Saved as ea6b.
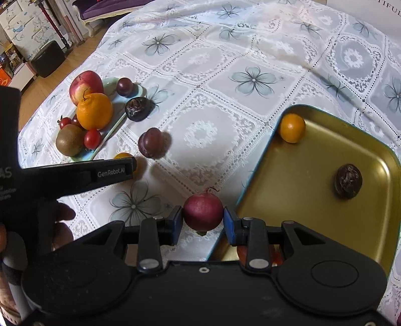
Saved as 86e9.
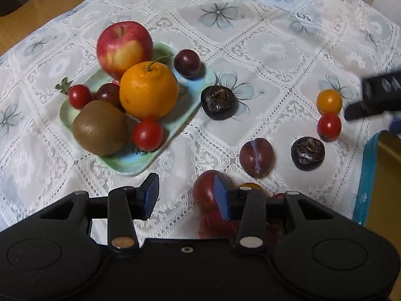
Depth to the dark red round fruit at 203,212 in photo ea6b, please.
127 millimeters
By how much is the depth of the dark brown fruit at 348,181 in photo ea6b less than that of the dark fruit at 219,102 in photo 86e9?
78 millimeters
